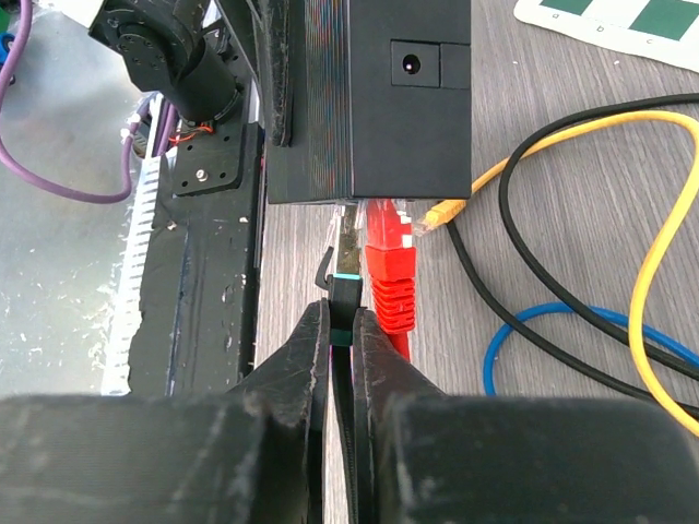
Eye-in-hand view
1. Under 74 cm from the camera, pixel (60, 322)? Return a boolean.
true
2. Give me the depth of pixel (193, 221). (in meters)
Maybe 0.422 m.
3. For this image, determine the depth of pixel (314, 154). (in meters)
Roughly 0.134 m.
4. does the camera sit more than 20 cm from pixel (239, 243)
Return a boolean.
true
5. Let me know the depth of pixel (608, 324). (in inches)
Approximately 10.0 in.
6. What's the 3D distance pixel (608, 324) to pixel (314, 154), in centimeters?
About 20.3 cm.
